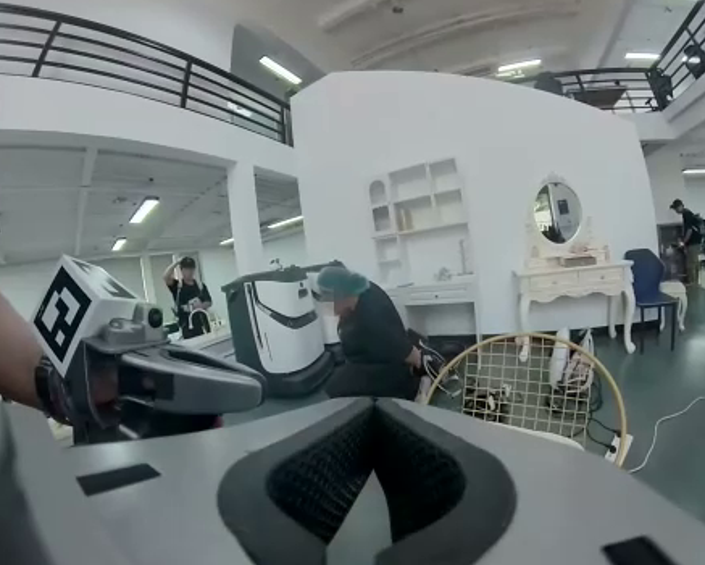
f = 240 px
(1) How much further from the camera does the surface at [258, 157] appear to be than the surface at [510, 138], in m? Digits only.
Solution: 0.93
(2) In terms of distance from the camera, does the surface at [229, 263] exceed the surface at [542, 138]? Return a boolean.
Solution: True
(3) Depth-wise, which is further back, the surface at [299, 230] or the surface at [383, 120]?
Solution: surface at [299, 230]
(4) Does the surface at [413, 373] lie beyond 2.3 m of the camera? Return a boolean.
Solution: False
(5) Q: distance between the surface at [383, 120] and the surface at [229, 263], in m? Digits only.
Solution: 5.89
